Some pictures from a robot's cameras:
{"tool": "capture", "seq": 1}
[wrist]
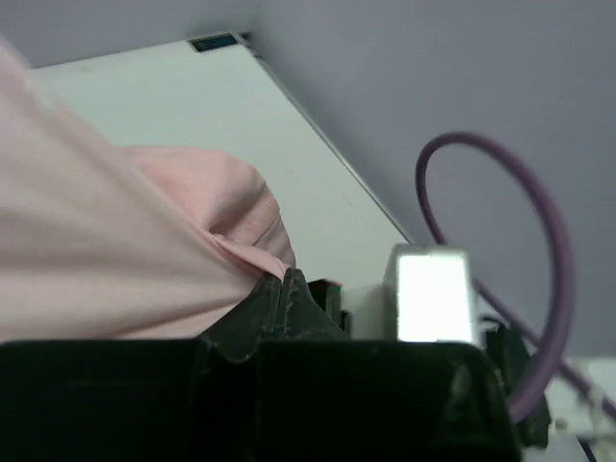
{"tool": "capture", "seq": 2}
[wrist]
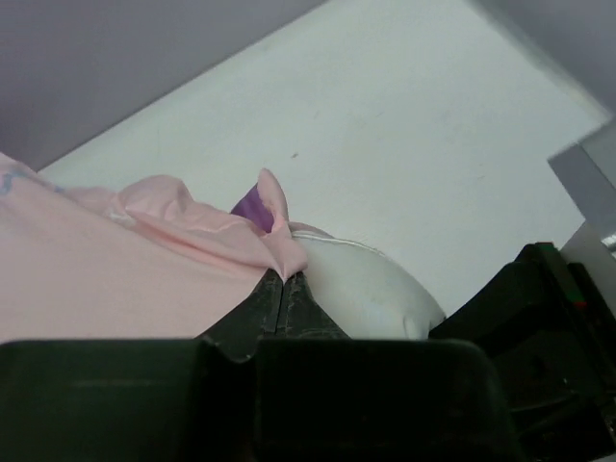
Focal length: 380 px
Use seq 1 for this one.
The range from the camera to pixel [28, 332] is 17 centimeters.
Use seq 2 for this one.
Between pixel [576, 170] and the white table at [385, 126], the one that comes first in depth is pixel [576, 170].
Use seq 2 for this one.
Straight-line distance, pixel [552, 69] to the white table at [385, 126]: 29 centimeters.
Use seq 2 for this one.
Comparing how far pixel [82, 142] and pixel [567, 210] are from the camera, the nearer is pixel [567, 210].
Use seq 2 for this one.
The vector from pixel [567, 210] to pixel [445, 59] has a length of 29 centimeters.
